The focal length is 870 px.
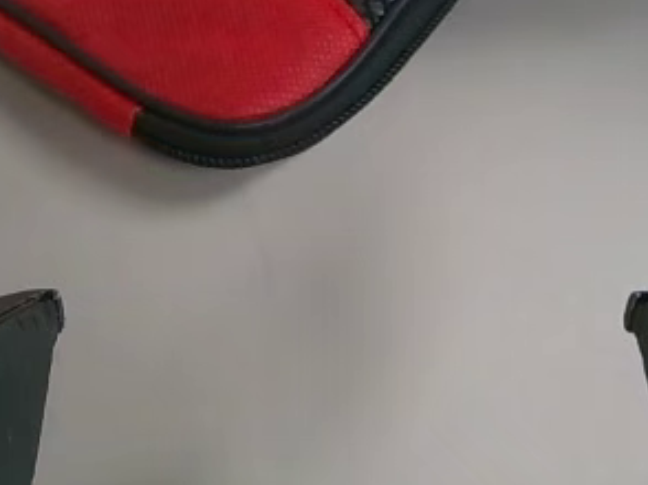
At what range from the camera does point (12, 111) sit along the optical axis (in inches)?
7.12

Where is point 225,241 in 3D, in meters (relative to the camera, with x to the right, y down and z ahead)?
(-0.020, 0.000, 0.179)

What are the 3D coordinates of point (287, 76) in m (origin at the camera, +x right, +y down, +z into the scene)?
(-0.007, -0.033, 0.174)

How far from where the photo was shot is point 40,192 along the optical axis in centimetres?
17.4

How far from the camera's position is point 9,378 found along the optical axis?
85 millimetres

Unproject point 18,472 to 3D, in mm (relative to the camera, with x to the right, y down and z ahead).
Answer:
(-32, 24, 88)

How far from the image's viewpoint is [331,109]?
179 millimetres

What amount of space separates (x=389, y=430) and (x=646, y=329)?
7.2 cm

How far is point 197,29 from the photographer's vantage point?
0.176m

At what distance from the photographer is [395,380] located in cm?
17.2

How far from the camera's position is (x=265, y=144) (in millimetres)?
172

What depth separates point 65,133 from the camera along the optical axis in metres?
0.182

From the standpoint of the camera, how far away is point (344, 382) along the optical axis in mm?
169

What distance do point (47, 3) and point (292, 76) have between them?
0.051 metres
